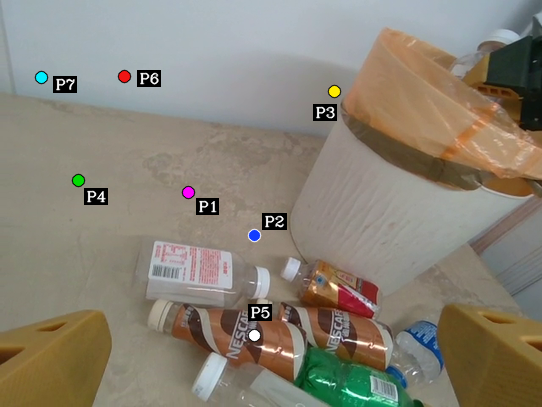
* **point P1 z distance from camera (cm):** 51.8
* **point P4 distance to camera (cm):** 45.6
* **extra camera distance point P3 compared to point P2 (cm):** 23.0
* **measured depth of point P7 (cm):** 55.0
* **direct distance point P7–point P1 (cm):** 32.3
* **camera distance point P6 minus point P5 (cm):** 25.5
